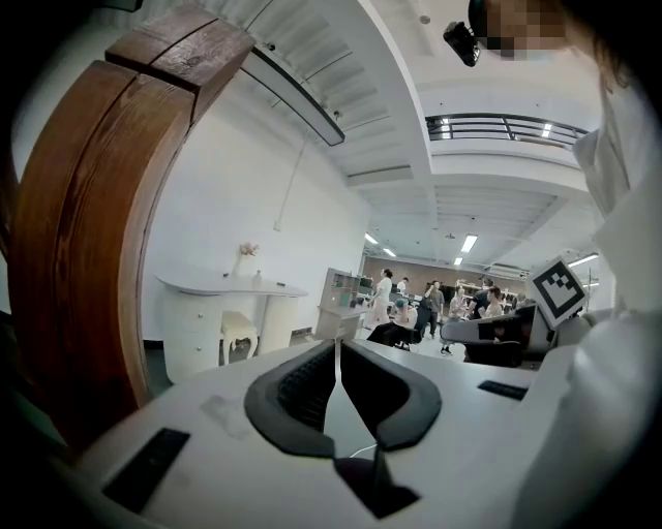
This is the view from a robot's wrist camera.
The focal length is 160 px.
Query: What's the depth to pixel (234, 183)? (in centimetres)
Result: Roughly 115.3cm from the viewpoint.
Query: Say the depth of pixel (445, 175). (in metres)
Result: Looks like 1.423m.
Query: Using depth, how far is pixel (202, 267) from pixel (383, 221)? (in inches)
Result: Just about 148.8in.
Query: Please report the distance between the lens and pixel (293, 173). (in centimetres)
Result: The camera is 160.4cm from pixel (293, 173).
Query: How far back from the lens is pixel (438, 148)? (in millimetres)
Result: Estimated at 1368mm.
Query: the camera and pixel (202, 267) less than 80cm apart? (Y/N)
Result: N
